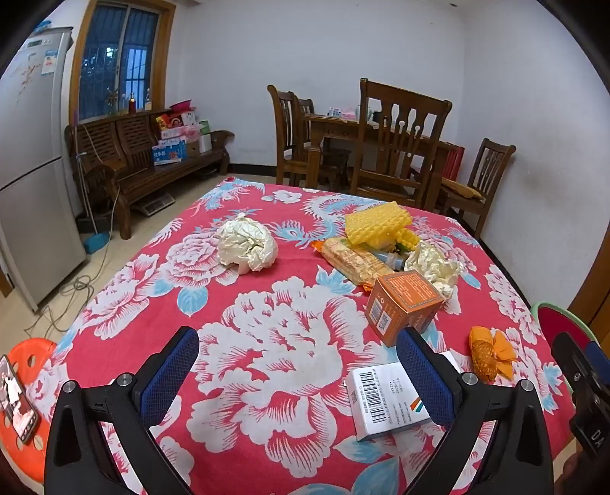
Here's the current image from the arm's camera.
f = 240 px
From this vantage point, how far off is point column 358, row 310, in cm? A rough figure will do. Around 22 cm.
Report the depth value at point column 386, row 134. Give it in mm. Looks like 885 mm.
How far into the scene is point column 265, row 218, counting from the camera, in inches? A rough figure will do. Looks like 14 in.
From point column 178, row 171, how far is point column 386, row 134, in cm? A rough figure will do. 168 cm or so.
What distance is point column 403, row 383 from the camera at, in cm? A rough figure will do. It's roughly 13 cm from the lens.
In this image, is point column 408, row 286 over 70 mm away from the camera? Yes
